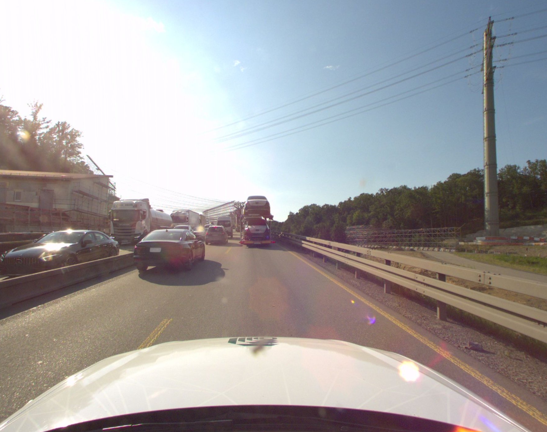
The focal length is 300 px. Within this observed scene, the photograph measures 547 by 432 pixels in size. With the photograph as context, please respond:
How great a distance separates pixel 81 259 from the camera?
9.21 meters

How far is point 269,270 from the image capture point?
1037 centimetres

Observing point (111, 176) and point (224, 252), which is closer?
point (224, 252)

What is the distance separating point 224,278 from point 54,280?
4305 mm

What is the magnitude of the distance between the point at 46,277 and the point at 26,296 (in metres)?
0.82

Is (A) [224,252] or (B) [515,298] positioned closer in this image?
(A) [224,252]

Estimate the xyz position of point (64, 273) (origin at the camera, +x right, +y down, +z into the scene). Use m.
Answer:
(-5.32, 1.44, 7.13)

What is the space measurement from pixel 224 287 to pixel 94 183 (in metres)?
36.7

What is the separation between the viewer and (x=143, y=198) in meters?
24.6

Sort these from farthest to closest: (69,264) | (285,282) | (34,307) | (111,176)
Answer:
(111,176)
(69,264)
(285,282)
(34,307)

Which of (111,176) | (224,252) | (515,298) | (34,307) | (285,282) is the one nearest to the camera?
(34,307)

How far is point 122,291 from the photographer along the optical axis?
671cm

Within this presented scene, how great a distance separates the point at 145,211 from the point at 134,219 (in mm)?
1883

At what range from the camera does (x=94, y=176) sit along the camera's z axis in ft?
124

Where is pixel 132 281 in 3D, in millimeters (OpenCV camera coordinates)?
(-3954, 1831, 8032)

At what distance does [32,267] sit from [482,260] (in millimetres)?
92367

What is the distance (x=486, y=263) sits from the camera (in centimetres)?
6983

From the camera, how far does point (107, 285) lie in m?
7.40

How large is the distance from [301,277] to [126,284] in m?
4.85

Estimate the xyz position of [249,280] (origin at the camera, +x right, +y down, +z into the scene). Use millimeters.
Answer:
(-684, 1799, 8255)

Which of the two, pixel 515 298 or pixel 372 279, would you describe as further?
pixel 515 298

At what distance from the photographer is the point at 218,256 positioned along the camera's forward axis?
48.8 feet

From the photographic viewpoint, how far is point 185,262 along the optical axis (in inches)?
366
